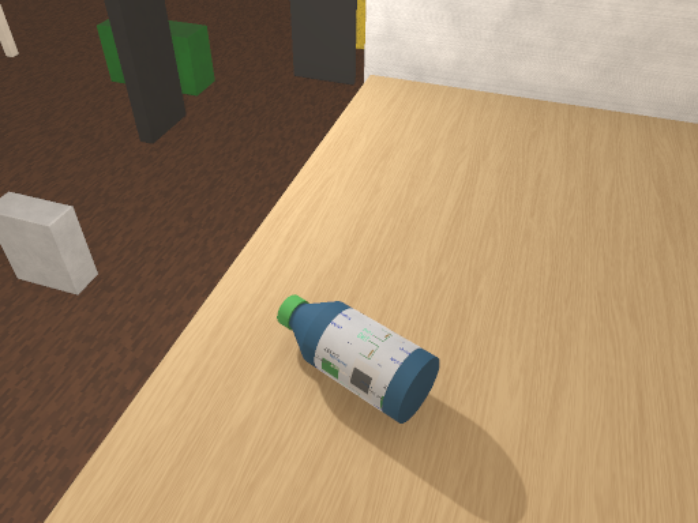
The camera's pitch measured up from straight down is 48 degrees.
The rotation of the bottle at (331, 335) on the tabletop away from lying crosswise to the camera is 38 degrees.
